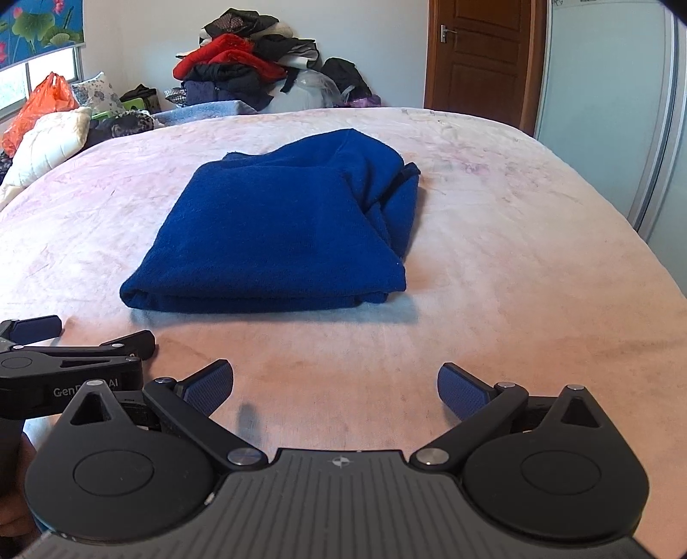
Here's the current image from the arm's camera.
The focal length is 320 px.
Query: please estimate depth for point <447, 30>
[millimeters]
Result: 1619mm
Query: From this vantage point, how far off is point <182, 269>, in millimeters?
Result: 198mm
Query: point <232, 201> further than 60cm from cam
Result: no
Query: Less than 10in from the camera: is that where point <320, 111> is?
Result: no
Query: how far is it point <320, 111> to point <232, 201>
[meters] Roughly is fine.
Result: 0.54m
